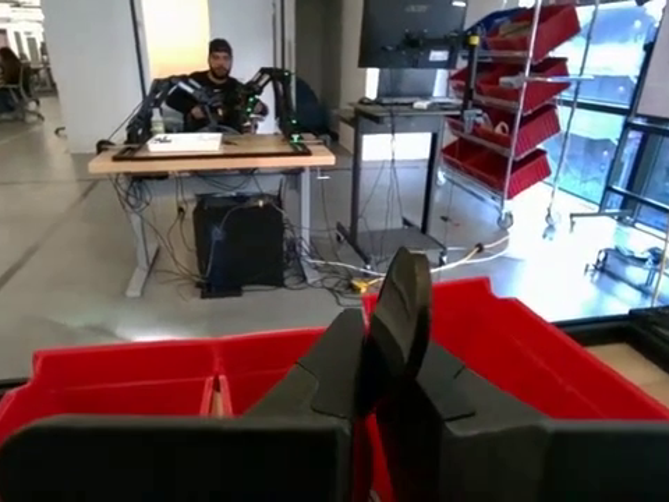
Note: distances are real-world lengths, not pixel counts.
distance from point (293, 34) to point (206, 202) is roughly 8.8 feet
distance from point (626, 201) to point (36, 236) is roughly 14.1 feet
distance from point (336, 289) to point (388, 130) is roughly 3.1 feet
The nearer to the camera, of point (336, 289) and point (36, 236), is point (336, 289).
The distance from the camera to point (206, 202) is 8.1 feet.
